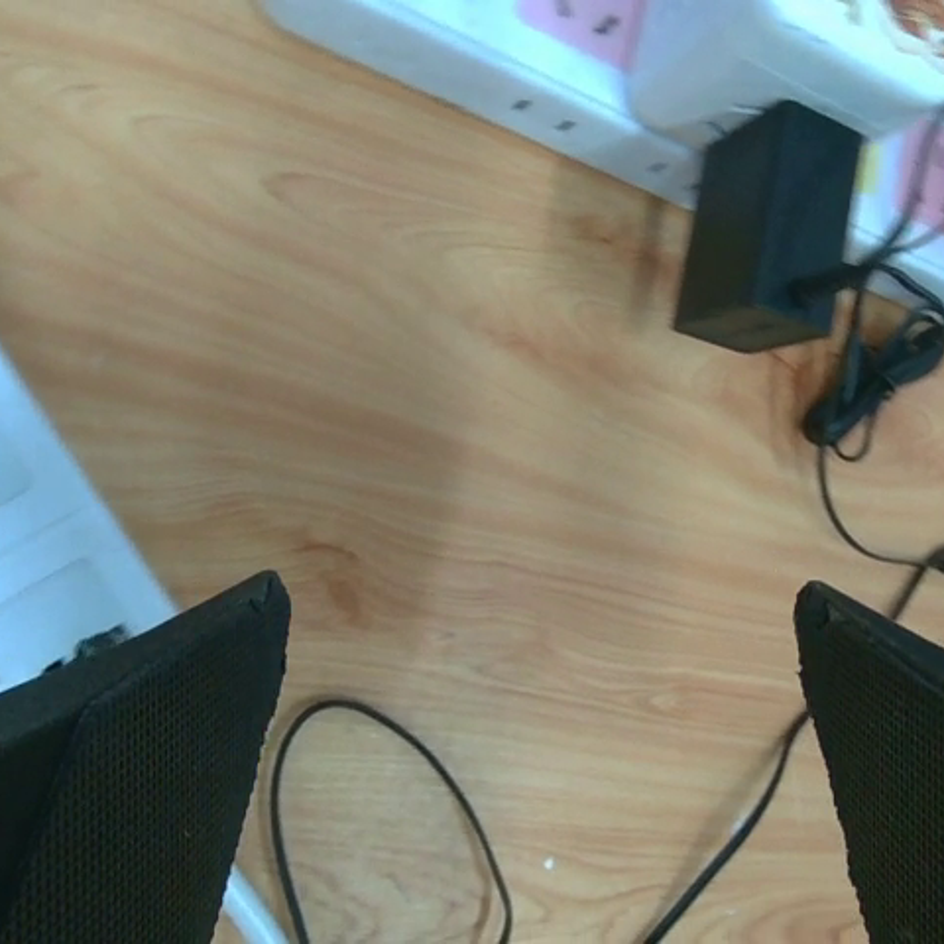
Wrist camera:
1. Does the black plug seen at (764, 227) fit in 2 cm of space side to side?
no
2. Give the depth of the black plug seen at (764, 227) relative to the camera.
approx. 18.6 cm
